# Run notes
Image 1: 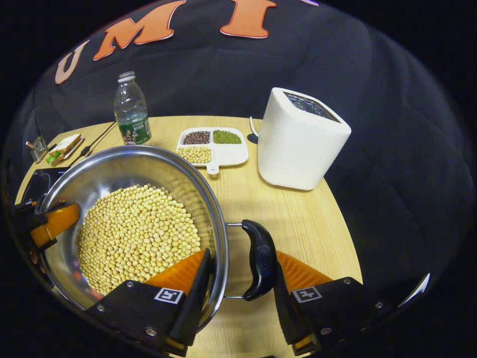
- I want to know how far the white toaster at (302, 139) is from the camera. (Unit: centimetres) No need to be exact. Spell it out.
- twenty-two centimetres
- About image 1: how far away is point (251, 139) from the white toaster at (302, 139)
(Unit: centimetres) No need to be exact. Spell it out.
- twenty-one centimetres
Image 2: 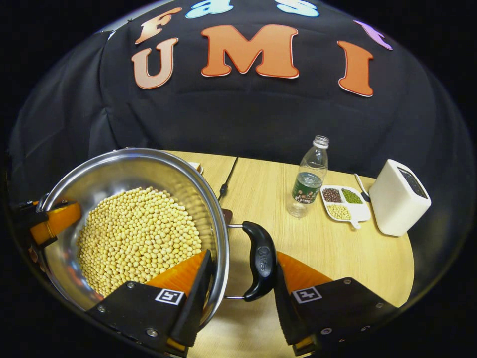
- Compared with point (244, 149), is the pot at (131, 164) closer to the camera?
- yes
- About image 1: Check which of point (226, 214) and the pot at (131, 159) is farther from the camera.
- point (226, 214)
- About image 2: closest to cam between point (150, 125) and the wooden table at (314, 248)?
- the wooden table at (314, 248)
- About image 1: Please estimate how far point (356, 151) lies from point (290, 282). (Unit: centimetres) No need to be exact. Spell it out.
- seventy-eight centimetres
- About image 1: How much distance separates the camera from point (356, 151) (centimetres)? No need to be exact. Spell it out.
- sixty-one centimetres
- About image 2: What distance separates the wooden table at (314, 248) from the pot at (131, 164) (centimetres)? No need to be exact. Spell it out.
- thirty-nine centimetres
